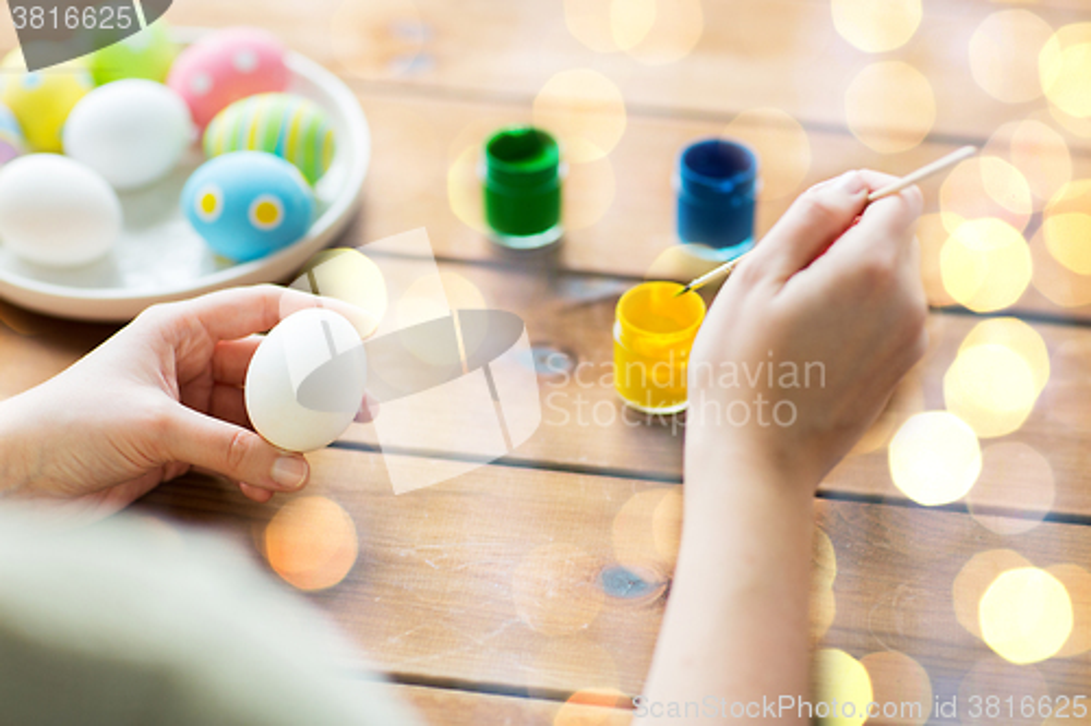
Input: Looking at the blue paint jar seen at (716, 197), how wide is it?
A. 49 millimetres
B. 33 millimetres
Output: B
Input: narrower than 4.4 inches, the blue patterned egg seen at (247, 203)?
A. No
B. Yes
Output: B
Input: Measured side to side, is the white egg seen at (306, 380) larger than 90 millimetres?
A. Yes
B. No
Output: B
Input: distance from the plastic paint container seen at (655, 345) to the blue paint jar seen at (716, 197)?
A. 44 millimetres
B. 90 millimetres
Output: B
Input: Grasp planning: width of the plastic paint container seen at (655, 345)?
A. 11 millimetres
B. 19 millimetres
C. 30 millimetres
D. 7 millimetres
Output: C
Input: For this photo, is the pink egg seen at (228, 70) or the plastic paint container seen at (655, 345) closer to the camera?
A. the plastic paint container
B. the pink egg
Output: A
